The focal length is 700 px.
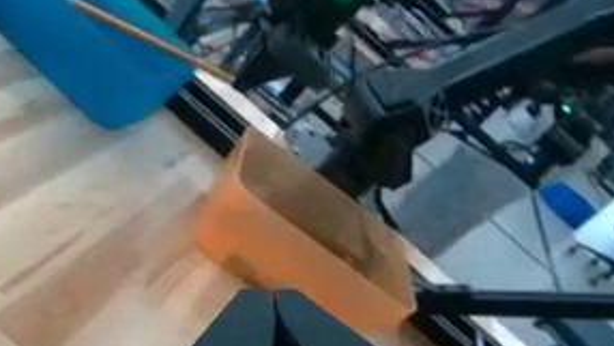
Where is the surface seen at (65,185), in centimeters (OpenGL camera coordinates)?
(-17.4, -0.9, -48.4)

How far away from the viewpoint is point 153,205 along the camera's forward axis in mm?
546

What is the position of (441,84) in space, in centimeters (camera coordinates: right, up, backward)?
(10.9, 7.2, -60.1)

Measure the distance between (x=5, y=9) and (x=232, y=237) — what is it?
27.5cm

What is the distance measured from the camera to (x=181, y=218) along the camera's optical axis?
56.1 centimetres

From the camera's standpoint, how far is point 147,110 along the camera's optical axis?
2.005ft

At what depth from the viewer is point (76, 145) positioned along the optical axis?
0.532m

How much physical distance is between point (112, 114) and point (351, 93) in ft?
0.677

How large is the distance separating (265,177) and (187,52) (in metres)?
0.146

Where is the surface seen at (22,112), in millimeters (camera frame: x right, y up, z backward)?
(-219, 47, -514)

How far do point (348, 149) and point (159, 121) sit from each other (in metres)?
0.184

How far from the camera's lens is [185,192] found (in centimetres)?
59.8

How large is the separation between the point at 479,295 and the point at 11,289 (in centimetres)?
47.8

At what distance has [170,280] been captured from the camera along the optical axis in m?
0.488

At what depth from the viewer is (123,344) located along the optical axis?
15.99 inches

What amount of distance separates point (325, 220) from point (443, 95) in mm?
153

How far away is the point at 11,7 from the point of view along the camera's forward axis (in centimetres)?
56.5

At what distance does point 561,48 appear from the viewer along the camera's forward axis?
1.974ft
